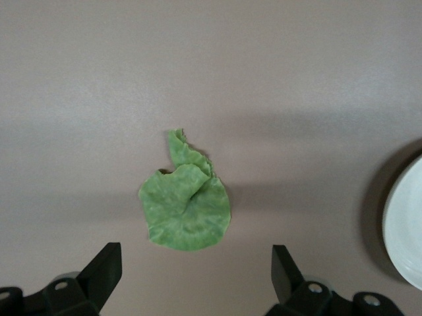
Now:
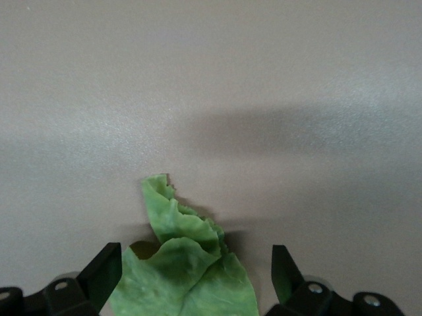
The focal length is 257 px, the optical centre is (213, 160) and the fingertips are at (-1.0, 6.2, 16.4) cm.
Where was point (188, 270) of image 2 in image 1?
[192, 183]
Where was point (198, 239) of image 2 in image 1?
[198, 166]
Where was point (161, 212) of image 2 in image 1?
[178, 150]
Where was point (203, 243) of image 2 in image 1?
[201, 168]
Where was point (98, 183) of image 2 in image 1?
[139, 131]
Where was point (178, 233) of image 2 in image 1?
[187, 162]
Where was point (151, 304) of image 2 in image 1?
[168, 205]
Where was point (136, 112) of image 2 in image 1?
[166, 90]
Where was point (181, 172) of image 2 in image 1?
[190, 128]
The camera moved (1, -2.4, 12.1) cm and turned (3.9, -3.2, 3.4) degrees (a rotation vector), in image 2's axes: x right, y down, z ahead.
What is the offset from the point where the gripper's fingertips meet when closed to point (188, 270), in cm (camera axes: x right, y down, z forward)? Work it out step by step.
Match in image 1: (192, 183)
Lens distortion: small
With the camera's turn undone = (192, 183) rotated by (-3.9, 3.2, -3.4) degrees = (208, 201)
Parallax in y = 201 − 270 = -69 px
Pixels from centre = 201 − 160 = 41 px
Depth = (focal length × move down − pixels from centre × move ahead) ÷ parallax = (257 × (-2.4) − 41 × 12.1) ÷ (-69) = (-616.8 − 496.1) ÷ (-69) = -1112.9 ÷ (-69) = 16.1 cm
Right of the camera = (x − centre x) × depth ÷ focal length = (188 − 213) × 16.1 ÷ 257 = -1.6 cm
Down from the camera = (y − centre y) × depth ÷ focal length = (270 − 160) × 16.1 ÷ 257 = 6.9 cm
From the fingertips = (right, down, depth) − fingertips = (-1.6, 6.9, 16.1) − (-1.0, 6.2, 16.4) = (-0.6, 0.7, -0.3) cm
Is that point where the fingertips would close? yes
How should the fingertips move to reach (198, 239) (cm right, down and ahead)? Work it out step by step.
Match in image 1: (198, 166)
Lens distortion: small
With the camera's turn undone = (198, 166) rotated by (-3.9, 3.2, -3.4) degrees = (213, 184)
Parallax in y = 184 − 239 = -55 px
Pixels from centre = 184 − 160 = 24 px
Depth = (focal length × move down − pixels from centre × move ahead) ÷ parallax = (257 × (-2.4) − 24 × 12.1) ÷ (-55) = (-616.8 − 290.4) ÷ (-55) = -907.2 ÷ (-55) = 16.5 cm
Right of the camera = (x − centre x) × depth ÷ focal length = (198 − 213) × 16.5 ÷ 257 = -1.0 cm
Down from the camera = (y − centre y) × depth ÷ focal length = (239 − 160) × 16.5 ÷ 257 = 5.1 cm
From the fingertips = (right, down, depth) − fingertips = (-1.0, 5.1, 16.5) − (-1.0, 6.2, 16.4) = (0.0, -1.1, 0.1) cm
Is that point where the fingertips would close? maybe
